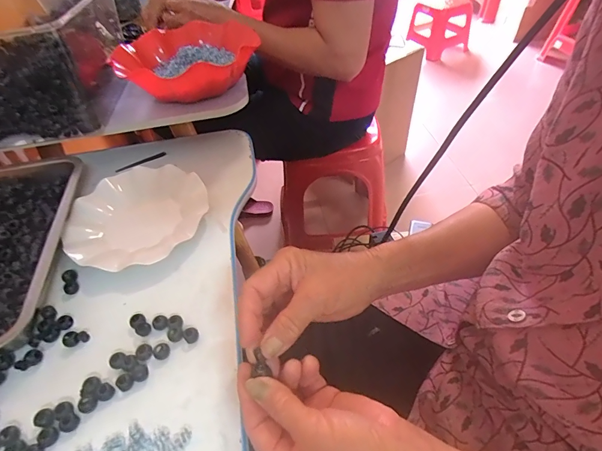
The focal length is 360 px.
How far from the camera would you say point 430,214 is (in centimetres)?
148.8

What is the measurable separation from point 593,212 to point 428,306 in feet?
0.692

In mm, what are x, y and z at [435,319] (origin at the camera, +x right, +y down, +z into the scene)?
(153, 107, 408)

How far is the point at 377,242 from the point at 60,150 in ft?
2.021

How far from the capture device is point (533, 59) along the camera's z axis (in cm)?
217.6

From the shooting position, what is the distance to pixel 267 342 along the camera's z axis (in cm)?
27.9

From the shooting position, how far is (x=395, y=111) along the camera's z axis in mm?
1262

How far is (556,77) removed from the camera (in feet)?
7.153

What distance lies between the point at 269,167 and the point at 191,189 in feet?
2.619

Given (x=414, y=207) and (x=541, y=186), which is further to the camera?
(x=414, y=207)

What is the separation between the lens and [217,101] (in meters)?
0.552

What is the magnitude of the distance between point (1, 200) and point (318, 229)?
101.2 cm

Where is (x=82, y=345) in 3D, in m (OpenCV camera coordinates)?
(-0.227, 0.124, 0.371)

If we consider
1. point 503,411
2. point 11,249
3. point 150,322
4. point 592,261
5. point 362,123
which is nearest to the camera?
point 592,261

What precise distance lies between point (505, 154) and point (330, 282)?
240.0 cm

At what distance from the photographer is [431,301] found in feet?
1.408

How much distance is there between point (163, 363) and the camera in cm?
35.5

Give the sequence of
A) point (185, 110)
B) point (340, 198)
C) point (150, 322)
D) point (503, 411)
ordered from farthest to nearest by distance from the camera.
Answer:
point (340, 198)
point (185, 110)
point (150, 322)
point (503, 411)

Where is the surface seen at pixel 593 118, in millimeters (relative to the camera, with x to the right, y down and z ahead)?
(203, -74, 249)

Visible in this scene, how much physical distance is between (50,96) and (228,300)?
0.443 metres

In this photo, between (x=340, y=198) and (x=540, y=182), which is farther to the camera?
(x=340, y=198)

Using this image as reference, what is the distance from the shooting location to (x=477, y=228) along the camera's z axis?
36.1cm

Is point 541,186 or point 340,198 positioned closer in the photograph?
point 541,186
